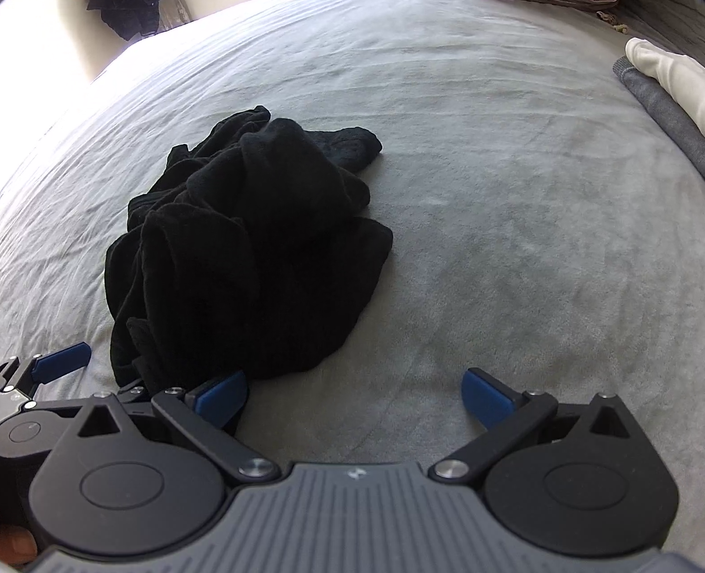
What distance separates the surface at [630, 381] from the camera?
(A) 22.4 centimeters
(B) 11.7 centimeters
B
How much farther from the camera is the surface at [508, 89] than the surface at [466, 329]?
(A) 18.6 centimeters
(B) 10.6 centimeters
B
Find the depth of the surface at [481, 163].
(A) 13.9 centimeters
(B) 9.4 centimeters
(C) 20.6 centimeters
C
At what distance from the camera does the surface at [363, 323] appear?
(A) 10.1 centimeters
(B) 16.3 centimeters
B
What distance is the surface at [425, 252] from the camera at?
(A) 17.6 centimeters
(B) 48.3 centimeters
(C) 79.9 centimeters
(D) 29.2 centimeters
A
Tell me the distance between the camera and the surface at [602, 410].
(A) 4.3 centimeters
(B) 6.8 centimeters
B
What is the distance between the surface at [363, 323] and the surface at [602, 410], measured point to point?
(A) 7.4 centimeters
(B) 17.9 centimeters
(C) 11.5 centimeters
C
